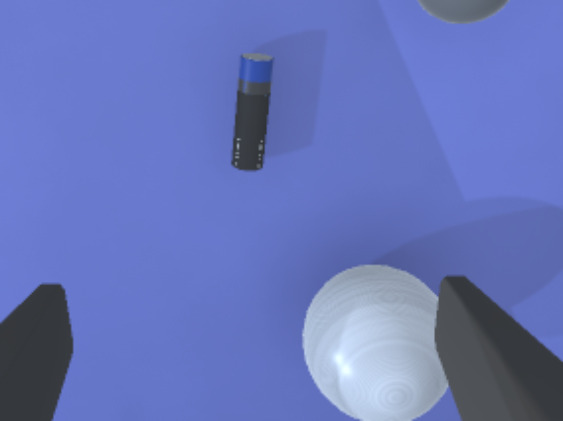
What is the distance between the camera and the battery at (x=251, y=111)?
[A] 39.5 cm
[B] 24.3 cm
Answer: B
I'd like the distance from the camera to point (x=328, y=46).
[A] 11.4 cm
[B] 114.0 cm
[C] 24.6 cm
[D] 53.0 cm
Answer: C
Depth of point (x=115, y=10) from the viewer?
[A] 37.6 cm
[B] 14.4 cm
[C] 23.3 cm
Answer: C
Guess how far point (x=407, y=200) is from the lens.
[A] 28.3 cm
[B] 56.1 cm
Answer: A
